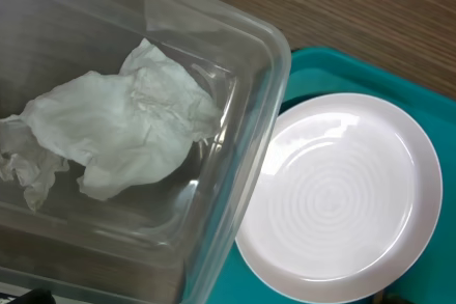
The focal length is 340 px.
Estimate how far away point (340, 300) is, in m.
0.309
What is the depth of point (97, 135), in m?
0.243
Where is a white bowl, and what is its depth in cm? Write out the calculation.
Pixel: (339, 222)
Endpoints: (311, 302), (381, 99)
Apparent span = sqrt((381 - 311)^2 + (302 - 99)^2) = 215 px
Actual span: about 18.7 cm
Distance = focal length * actual span / apparent span = 340 * 18.7 / 215 = 29.6 cm
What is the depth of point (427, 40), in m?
0.292
